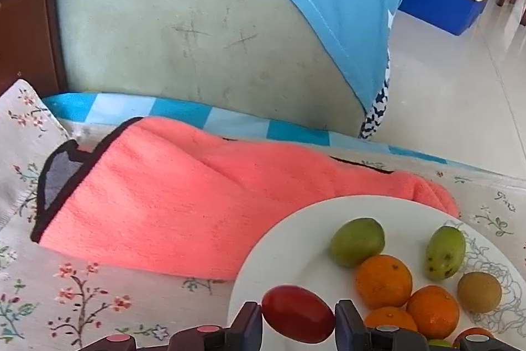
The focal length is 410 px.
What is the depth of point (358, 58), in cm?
32.8
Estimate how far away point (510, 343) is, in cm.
23.5
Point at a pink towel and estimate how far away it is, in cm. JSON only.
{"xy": [202, 200], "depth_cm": 25.2}
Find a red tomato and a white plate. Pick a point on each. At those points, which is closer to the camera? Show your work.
Red tomato: pixel (299, 314), depth ≈ 14.1 cm
White plate: pixel (296, 250), depth ≈ 25.3 cm
Compare the depths: 14.1 < 25.3
Closer to the camera: red tomato
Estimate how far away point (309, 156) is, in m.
0.30
